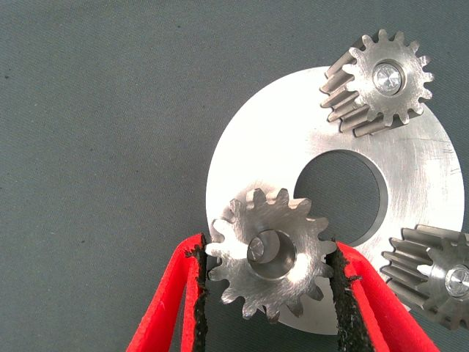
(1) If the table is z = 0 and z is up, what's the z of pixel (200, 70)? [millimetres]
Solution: Roughly 0 millimetres.
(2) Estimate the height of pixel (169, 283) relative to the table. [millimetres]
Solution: Roughly 73 millimetres.
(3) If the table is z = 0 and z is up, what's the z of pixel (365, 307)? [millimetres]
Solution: Roughly 83 millimetres.
